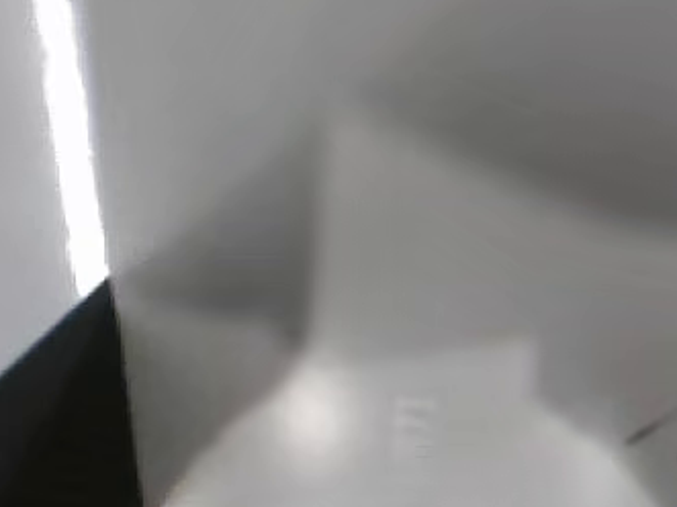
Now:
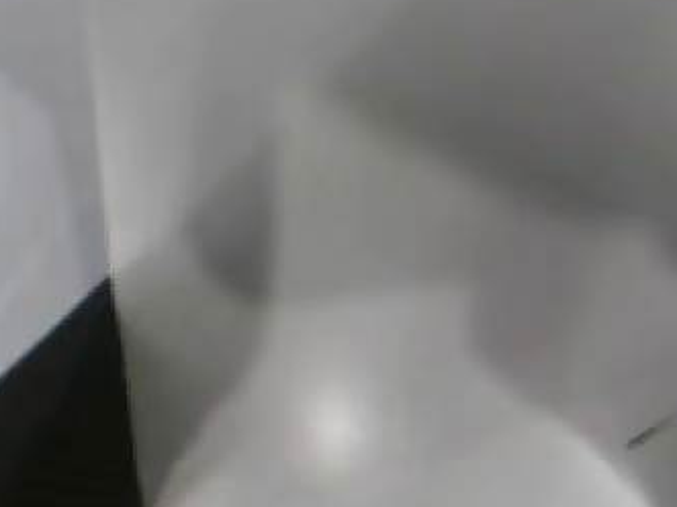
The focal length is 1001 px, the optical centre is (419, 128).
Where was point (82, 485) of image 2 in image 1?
on the gripper
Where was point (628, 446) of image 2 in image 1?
moved
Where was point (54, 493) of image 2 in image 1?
on the gripper
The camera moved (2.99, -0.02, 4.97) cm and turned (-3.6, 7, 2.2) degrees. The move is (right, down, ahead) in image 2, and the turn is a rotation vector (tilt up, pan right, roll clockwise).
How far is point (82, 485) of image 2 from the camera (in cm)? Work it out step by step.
In image 1: it moves with the camera, so can't triangulate
Depth by eye ≈ 9.1 cm
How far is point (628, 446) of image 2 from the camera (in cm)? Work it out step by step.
In image 1: it moved, so can't triangulate
Depth by eye ≈ 10.2 cm
